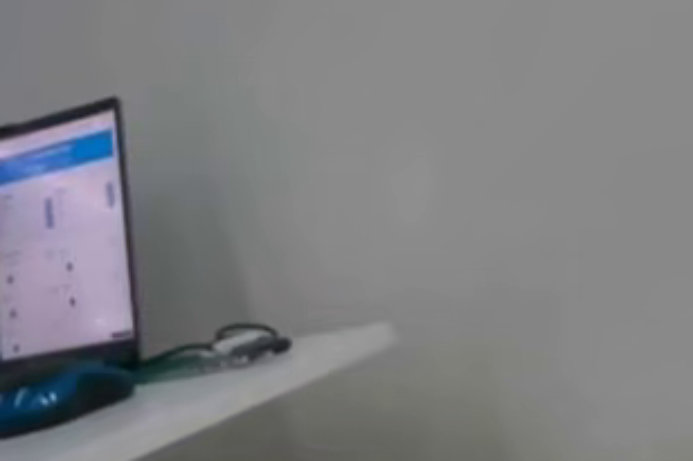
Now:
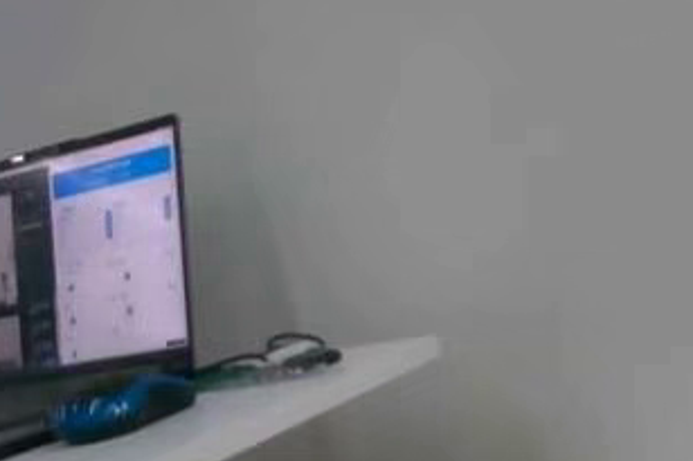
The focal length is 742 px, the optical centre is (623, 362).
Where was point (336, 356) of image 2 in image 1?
[286, 345]
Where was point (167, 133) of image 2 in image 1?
[108, 117]
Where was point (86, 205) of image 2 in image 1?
[25, 193]
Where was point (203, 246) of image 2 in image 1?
[152, 235]
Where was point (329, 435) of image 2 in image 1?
[287, 428]
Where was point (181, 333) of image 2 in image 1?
[126, 325]
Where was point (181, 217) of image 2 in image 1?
[124, 204]
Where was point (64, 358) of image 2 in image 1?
[4, 353]
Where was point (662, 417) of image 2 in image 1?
[626, 403]
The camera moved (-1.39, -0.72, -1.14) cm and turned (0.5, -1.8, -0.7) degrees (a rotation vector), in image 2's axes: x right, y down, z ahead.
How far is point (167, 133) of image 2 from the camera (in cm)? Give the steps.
In image 1: (108, 117)
Lens distortion: too large to triangulate
Depth: about 70.2 cm
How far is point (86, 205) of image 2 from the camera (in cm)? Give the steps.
In image 1: (25, 193)
Lens distortion: too large to triangulate
Depth: about 73.5 cm
